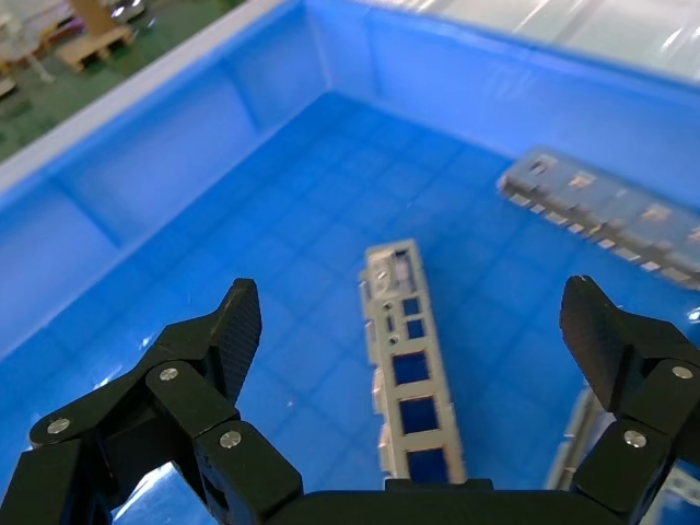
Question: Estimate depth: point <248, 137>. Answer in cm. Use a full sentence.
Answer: The camera depth at point <248, 137> is 34.0 centimeters.

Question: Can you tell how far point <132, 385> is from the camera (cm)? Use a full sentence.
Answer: Looking through the camera, point <132, 385> is about 10.7 centimeters away.

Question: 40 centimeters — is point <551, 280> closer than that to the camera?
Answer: yes

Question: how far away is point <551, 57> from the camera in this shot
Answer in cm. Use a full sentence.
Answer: Measured from the camera, point <551, 57> is 23.7 centimeters away.

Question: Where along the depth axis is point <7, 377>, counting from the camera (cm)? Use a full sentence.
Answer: Measured from the camera, point <7, 377> is 27.1 centimeters away.

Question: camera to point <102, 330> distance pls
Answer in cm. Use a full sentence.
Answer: Point <102, 330> has a depth from the camera of 27.7 centimeters.

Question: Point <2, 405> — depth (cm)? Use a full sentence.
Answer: The distance between the lens and point <2, 405> is 26.1 centimeters.

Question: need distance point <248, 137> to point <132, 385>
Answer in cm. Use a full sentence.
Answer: Taking depth into account, point <248, 137> and point <132, 385> are 26.1 centimeters apart.

